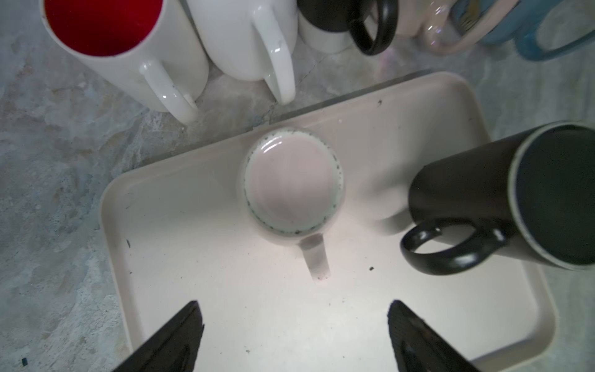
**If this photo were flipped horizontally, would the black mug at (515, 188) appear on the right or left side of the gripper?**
Left.

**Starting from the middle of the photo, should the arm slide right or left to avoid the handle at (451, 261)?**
Left.

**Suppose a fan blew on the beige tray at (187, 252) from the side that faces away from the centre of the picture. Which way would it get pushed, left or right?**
Right.

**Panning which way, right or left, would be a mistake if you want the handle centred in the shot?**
Left.

